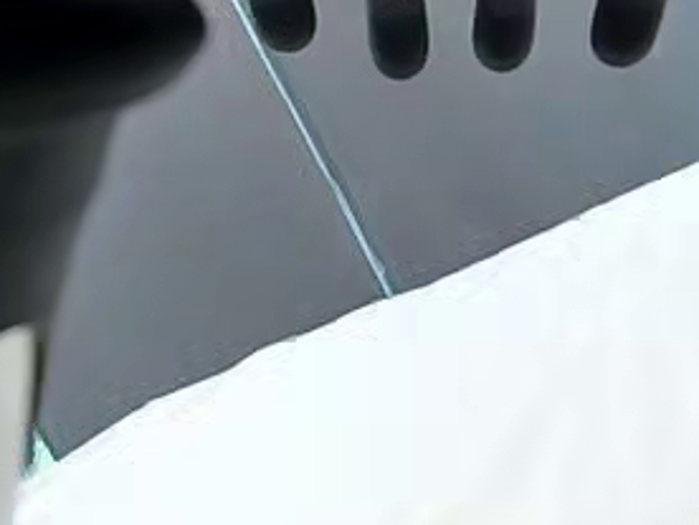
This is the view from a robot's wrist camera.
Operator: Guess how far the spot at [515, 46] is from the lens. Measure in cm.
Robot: The camera is 18.5 cm from the spot at [515, 46].
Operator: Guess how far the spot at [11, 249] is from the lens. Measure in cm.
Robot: The camera is 6.8 cm from the spot at [11, 249].
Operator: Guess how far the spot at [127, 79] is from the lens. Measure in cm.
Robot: The camera is 6.4 cm from the spot at [127, 79].
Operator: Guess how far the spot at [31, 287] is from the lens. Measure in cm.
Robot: The camera is 7.3 cm from the spot at [31, 287].
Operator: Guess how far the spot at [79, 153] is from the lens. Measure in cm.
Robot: The camera is 6.6 cm from the spot at [79, 153].
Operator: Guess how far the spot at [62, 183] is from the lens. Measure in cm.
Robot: The camera is 6.7 cm from the spot at [62, 183].
